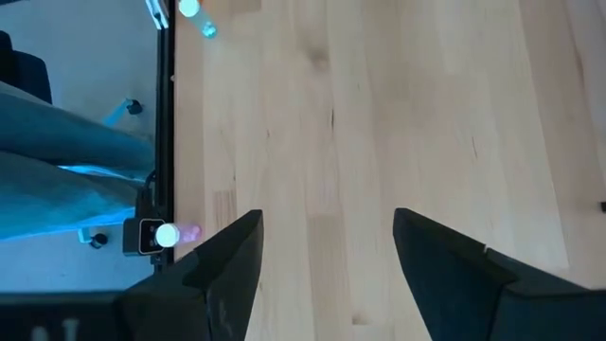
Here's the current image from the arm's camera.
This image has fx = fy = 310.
### What distance lies between the white cap at [167, 232] and the tips of the gripper? Answer in a sentence.
The Euclidean distance from the gripper fingertips to the white cap at [167, 232] is 31.0 centimeters.

